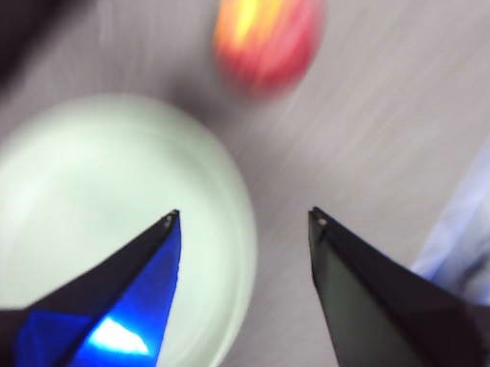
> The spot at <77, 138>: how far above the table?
21 millimetres
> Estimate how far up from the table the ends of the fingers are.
185 millimetres
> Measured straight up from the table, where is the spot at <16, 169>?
23 millimetres
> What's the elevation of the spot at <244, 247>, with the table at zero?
17 millimetres
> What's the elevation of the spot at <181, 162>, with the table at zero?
16 millimetres
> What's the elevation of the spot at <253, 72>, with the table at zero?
50 millimetres
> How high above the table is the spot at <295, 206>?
0 millimetres
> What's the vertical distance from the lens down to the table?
320 millimetres
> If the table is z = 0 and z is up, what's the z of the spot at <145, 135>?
16 millimetres
